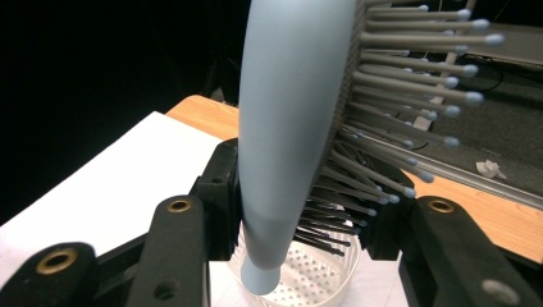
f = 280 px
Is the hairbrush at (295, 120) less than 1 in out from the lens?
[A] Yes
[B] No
B

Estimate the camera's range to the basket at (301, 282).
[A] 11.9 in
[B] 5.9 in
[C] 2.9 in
A

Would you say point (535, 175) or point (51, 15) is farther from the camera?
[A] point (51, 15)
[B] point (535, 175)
B

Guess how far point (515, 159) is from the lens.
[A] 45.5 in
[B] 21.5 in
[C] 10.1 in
A

